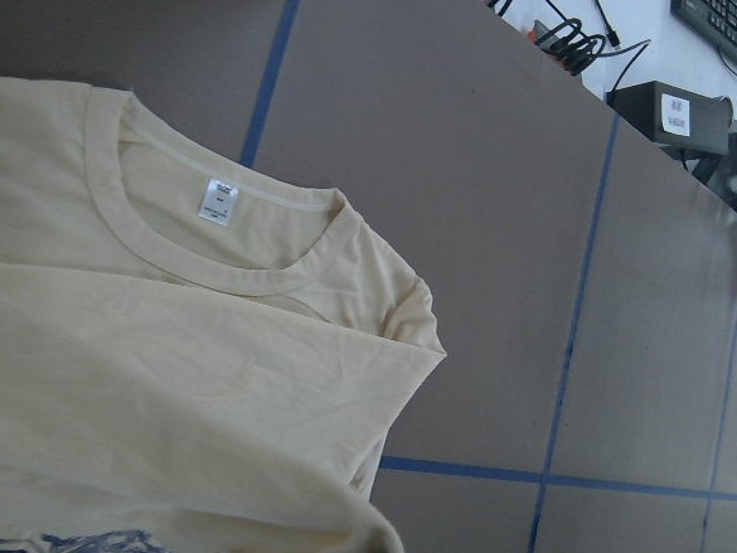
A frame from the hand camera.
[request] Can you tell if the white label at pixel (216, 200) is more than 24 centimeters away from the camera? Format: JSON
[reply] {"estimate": true}
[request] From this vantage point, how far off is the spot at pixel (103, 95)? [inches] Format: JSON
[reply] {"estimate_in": 12.6}
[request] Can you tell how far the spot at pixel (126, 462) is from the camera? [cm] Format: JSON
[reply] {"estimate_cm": 22.7}
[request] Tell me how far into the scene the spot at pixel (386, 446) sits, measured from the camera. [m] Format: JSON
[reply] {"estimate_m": 0.464}
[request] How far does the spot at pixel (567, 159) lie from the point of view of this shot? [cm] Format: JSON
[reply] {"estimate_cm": 60.2}
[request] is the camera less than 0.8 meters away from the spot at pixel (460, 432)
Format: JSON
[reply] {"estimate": true}
